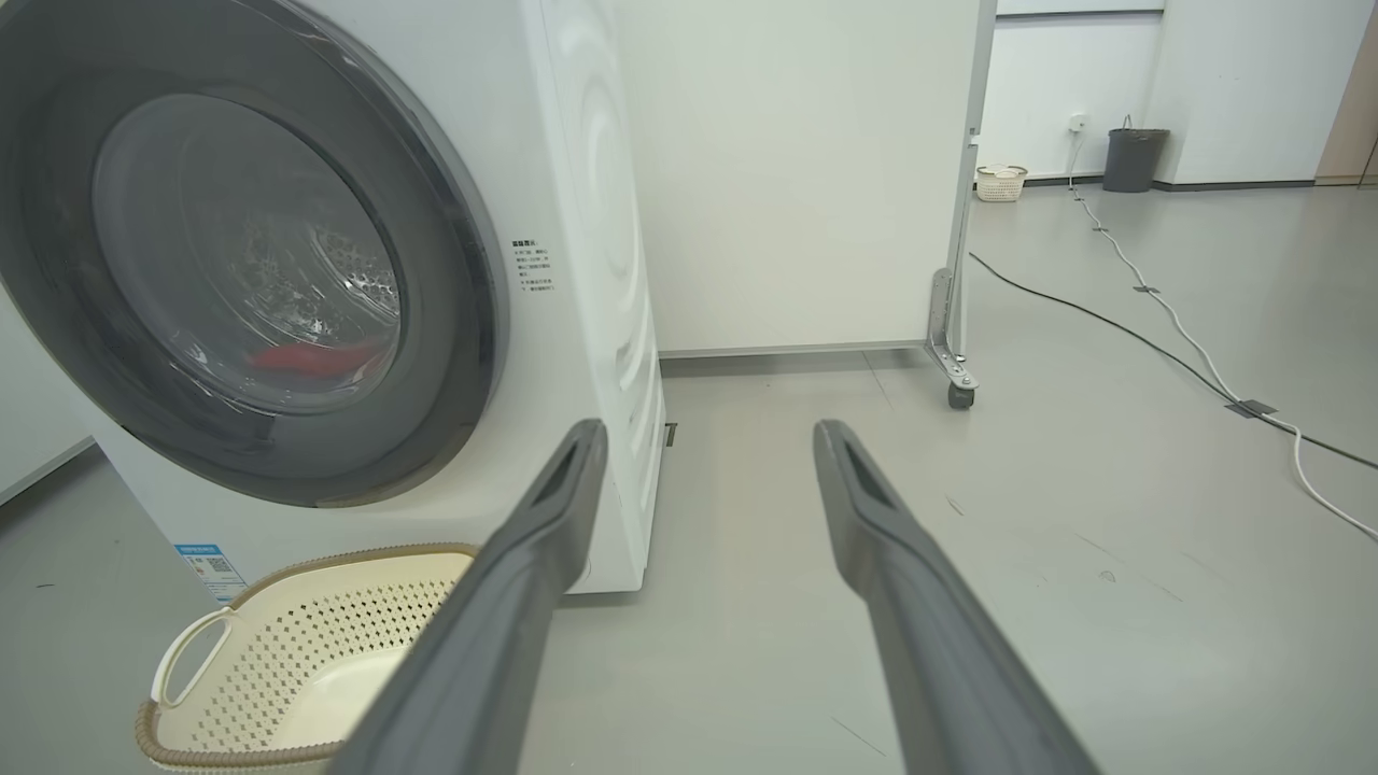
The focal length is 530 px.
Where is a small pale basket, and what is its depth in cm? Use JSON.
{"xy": [1002, 184], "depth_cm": 275.5}
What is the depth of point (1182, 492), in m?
0.806
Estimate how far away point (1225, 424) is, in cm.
94.7
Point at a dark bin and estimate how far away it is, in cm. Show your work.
Pixel: (1135, 159)
Edge pixels: (1106, 156), (1159, 163)
Apparent size = sqrt((1159 - 1106)^2 + (163 - 156)^2) = 53 px
Physical size ≈ 27.1 cm
Distance = focal length * physical size / apparent size = 530 * 27.1 / 53 = 271.0 cm
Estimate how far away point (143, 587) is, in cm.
80.5
